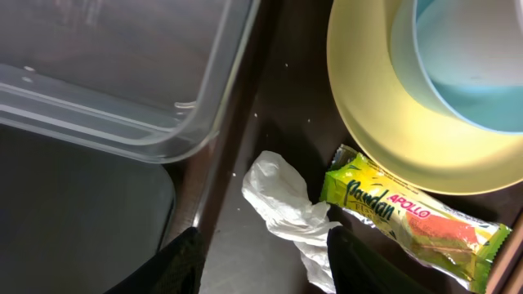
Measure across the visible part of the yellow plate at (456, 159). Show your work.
Actual span ~ 15.4 cm
Edges: (330, 19), (486, 191)
Apparent span = sqrt((486 - 330)**2 + (191 - 19)**2) = 232 px
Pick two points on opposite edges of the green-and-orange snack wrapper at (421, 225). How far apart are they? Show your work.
Actual span ~ 13.8 cm
Edges: (325, 177), (492, 260)
Apparent span = sqrt((492 - 325)**2 + (260 - 177)**2) = 186 px
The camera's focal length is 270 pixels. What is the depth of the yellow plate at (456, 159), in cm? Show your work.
Distance from the camera = focal length * actual span / apparent span = 270 * 15.4 / 232 = 17.9 cm
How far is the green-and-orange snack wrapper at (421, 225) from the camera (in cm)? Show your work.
Distance from the camera = focal length * actual span / apparent span = 270 * 13.8 / 186 = 20.0 cm
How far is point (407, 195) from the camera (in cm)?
18.4
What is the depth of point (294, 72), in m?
0.182
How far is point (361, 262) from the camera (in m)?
0.065
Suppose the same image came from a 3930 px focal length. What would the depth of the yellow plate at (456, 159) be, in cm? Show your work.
Distance from the camera = focal length * actual span / apparent span = 3930 * 15.4 / 232 = 260.9 cm
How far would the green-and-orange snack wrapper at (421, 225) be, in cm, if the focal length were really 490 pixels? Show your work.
Distance from the camera = focal length * actual span / apparent span = 490 * 13.8 / 186 = 36.4 cm
